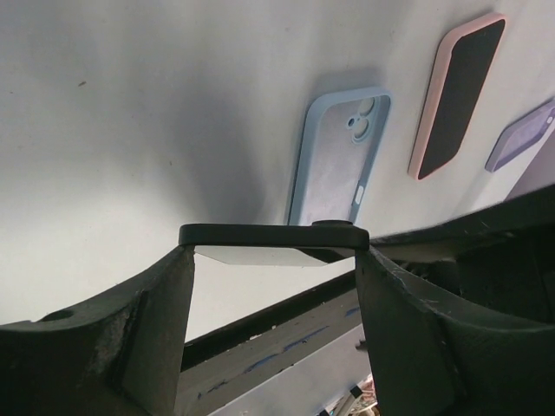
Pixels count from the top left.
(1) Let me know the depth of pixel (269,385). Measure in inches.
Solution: approximately 18.3 in
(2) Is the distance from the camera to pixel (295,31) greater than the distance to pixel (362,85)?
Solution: no
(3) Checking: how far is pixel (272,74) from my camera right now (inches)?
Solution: approximately 7.3 in
